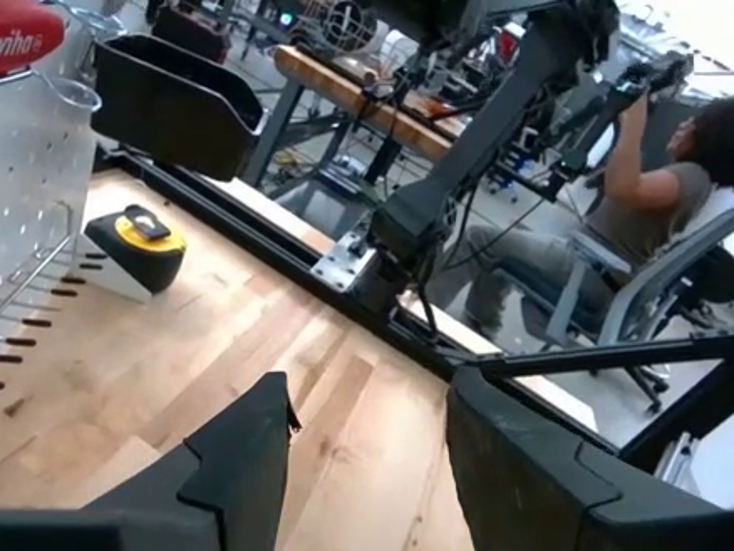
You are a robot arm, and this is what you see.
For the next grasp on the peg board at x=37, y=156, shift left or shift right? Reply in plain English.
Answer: The side of the gripper that the peg board is on is the left.
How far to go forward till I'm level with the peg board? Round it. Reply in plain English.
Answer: The forward distance from the fingertips along the gripper's axis to the peg board is 24cm.
